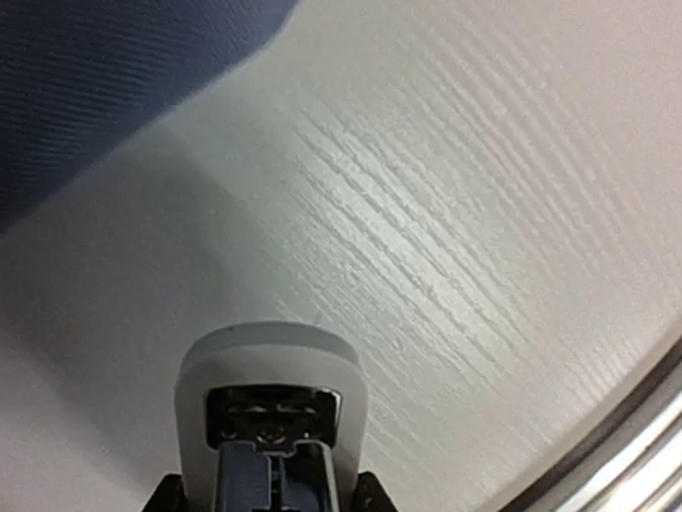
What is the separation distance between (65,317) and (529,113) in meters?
0.139

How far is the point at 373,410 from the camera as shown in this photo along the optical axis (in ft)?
0.501

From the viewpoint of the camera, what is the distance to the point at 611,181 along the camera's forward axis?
0.147 meters

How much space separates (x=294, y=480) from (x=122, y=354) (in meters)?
0.076

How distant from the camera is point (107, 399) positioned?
137mm

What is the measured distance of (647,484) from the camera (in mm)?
175

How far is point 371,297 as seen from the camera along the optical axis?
0.142 m

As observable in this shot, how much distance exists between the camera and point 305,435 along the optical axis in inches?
3.32

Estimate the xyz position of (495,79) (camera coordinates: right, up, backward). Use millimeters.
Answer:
(42, 46, -132)

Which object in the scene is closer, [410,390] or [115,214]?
[115,214]

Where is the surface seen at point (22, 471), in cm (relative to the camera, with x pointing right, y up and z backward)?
(-10.0, -7.2, -13.9)

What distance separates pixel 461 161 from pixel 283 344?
7.9 centimetres

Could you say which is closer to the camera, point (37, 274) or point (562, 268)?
point (37, 274)

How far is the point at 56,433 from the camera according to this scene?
0.137 metres

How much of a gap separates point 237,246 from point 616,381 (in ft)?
0.459

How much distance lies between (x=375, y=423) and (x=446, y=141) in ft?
0.275

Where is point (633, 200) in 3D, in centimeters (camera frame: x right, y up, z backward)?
(9.4, 1.6, -15.0)

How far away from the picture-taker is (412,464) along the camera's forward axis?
162mm

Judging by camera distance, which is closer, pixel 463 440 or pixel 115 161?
pixel 115 161

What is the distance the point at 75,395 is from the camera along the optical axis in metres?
0.135

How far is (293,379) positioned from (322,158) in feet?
0.212
